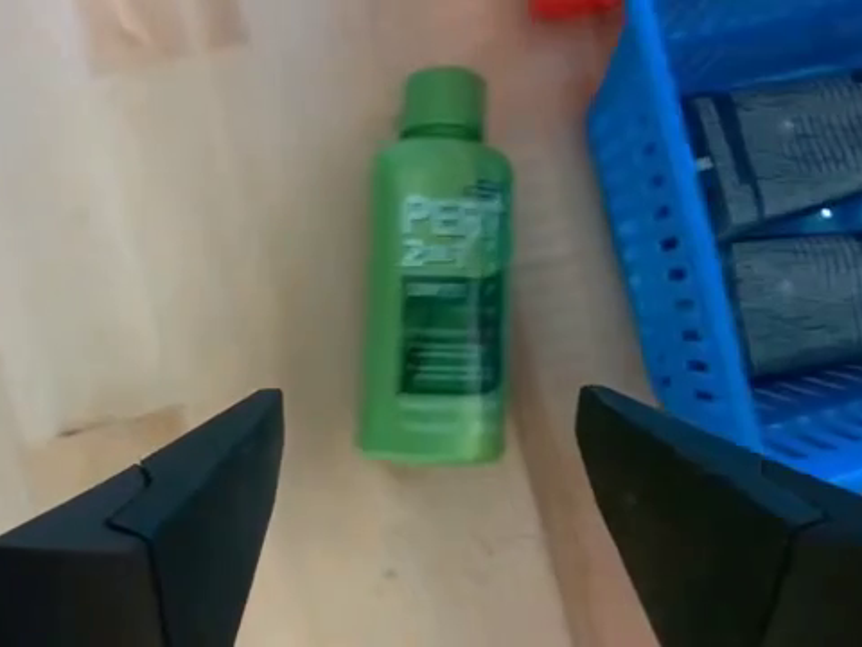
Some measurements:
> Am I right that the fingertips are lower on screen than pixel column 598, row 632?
no
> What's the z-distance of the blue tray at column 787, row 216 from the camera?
15.9 centimetres
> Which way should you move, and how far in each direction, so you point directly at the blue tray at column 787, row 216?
9.9 centimetres to the right; 2.7 centimetres up
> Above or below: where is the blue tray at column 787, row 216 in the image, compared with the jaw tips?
above
